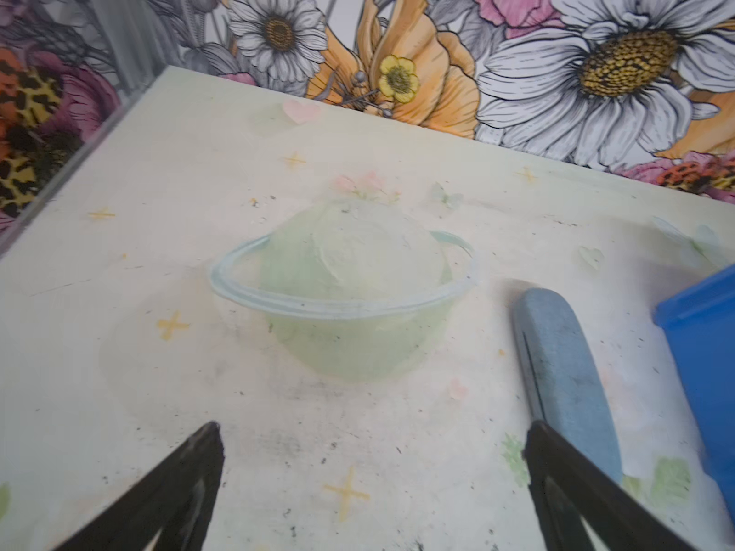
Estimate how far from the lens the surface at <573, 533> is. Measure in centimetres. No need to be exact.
roughly 8 cm

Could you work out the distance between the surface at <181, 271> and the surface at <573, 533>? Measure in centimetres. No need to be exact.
roughly 32 cm

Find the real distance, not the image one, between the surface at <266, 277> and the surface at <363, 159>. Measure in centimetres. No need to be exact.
roughly 20 cm

